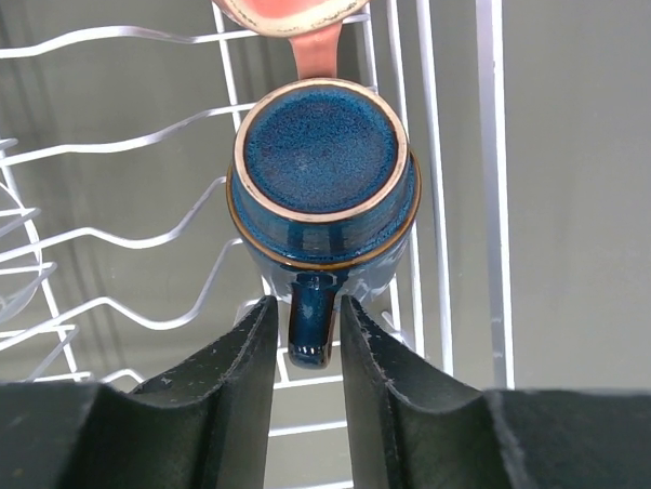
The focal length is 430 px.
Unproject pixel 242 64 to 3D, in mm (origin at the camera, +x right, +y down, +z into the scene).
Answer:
(-39, -85, 199)

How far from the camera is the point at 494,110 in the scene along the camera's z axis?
208 mm

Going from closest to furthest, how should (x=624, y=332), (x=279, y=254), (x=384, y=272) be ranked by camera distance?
1. (x=279, y=254)
2. (x=384, y=272)
3. (x=624, y=332)

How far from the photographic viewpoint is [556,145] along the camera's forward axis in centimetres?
21.5

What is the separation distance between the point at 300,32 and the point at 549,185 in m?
0.16

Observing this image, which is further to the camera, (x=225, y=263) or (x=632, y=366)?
(x=632, y=366)

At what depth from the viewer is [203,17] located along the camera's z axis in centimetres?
19.4

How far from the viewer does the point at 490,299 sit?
234 mm

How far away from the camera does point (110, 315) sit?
0.755ft

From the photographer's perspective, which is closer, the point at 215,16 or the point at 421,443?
the point at 421,443

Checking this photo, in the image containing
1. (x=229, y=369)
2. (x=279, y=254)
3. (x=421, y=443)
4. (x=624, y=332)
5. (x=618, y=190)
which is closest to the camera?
(x=421, y=443)

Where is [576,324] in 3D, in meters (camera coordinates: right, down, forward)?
(0.143, 0.045, 0.241)

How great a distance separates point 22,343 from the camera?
0.23 m

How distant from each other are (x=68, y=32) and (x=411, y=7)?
0.16 m

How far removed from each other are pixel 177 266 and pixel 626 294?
0.814 feet

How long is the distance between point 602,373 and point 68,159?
0.32 metres

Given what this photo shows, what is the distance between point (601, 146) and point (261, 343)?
206 mm

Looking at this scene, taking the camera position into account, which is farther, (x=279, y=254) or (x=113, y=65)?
(x=113, y=65)

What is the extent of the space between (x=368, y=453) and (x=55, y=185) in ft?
0.69

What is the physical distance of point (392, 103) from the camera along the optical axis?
20.5cm

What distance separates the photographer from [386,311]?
23.3 centimetres

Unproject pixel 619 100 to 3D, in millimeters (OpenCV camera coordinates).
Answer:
(146, -72, 210)

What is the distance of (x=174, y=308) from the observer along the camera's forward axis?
231mm
